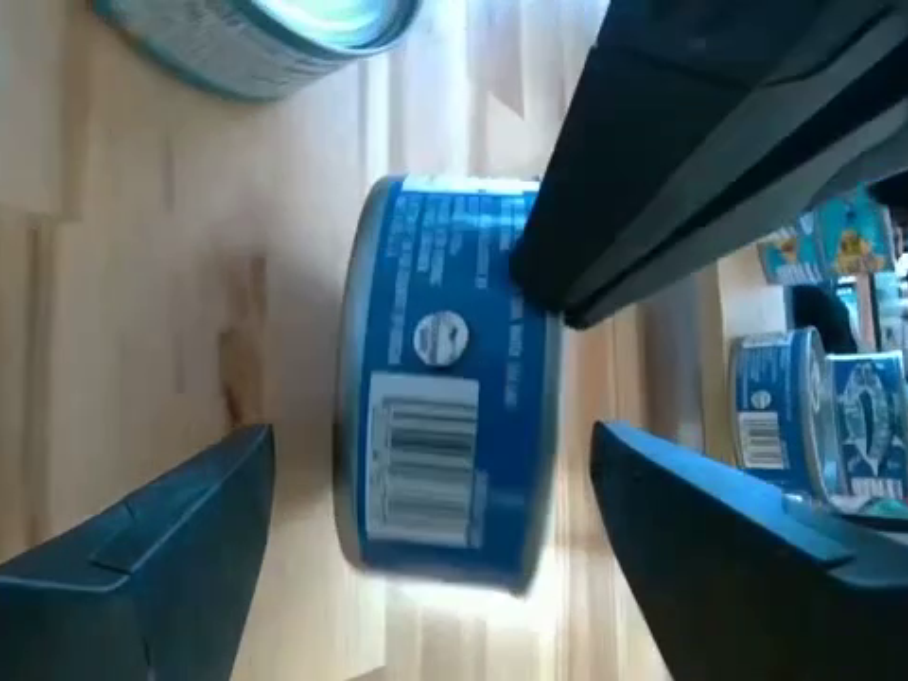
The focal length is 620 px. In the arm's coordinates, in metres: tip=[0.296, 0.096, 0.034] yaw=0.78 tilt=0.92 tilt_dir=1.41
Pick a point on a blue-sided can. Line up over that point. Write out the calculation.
Blue-sided can: at (867, 375)
Going straight down, the gripper lands at: (444, 446)
Gap right in the image ≈ 0.343 m
Gap up in the image ≈ 0.031 m
Image right, in the arm's axes = (cos(yaw), sin(yaw)) = (cos(0.78), sin(0.78)) = (0.711, 0.703)
Image up, in the arm's axes = (-sin(yaw), cos(yaw)) = (-0.703, 0.711)
Move = gap right * image right + gap up * image up = 0.343 * (0.711, 0.703) + 0.031 * (-0.703, 0.711) = (0.222, 0.263) m
Goal = tip + move = (0.296, 0.096) + (0.222, 0.263) = (0.518, 0.359) m
Distance to move = sqrt(0.222^2 + 0.263^2) = 0.344 m
Lined up before the move (within 0.02 m)? 0.344 >= 0.02, so no
